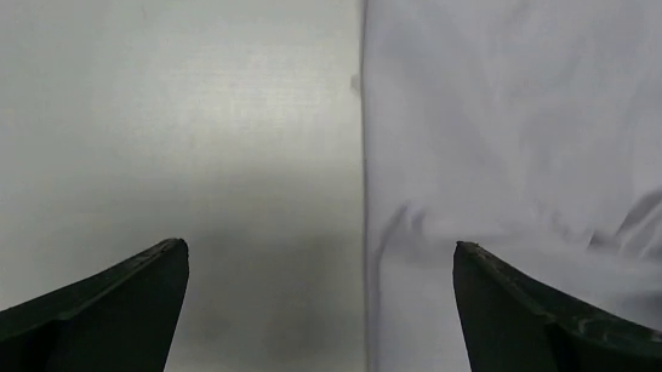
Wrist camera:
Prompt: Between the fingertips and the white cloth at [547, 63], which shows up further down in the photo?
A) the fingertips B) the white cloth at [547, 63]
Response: A) the fingertips

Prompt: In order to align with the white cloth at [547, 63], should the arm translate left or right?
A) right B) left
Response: A) right

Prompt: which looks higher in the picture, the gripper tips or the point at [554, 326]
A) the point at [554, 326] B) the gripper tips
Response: B) the gripper tips

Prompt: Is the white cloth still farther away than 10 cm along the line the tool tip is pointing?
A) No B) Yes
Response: B) Yes

